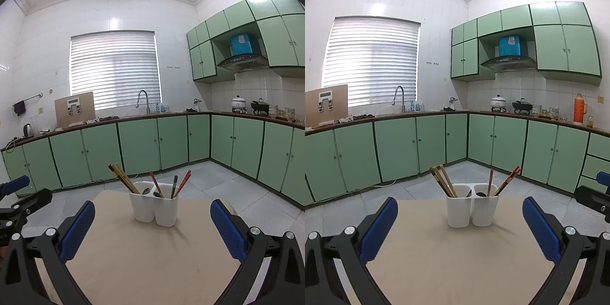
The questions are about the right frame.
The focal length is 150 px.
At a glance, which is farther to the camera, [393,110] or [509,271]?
[393,110]

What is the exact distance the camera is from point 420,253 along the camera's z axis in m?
0.331

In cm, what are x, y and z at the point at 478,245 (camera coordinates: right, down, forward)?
(5.6, 25.6, 36.5)

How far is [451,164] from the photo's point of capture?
228.3 centimetres

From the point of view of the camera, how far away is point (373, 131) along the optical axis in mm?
1392

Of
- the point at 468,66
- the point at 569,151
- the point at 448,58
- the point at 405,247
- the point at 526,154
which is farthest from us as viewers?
the point at 448,58

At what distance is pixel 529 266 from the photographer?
270 millimetres

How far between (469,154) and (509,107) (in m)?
1.004

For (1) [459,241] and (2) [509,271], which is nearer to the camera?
(2) [509,271]

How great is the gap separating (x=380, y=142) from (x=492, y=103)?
61.94 inches

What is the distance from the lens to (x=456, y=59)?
2.303 meters

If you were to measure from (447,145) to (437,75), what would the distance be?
4.105 ft

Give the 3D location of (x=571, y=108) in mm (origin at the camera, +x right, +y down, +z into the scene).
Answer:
(1505, -595, 1549)

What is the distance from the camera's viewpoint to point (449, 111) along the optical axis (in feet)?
6.668

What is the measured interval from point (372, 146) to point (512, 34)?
231.8 centimetres

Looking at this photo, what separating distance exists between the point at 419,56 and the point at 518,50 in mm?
1484

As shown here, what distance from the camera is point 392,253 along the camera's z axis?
31.6 centimetres

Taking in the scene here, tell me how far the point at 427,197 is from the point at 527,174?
3.924 ft

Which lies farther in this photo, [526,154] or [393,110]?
[393,110]

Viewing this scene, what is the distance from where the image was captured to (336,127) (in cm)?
110.4

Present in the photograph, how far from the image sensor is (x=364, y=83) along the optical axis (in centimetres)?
161.5

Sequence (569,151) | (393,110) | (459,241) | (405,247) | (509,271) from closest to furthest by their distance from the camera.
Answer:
(509,271), (405,247), (459,241), (569,151), (393,110)

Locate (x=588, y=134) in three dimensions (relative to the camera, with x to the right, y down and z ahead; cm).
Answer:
(128.6, -19.1, 107.7)
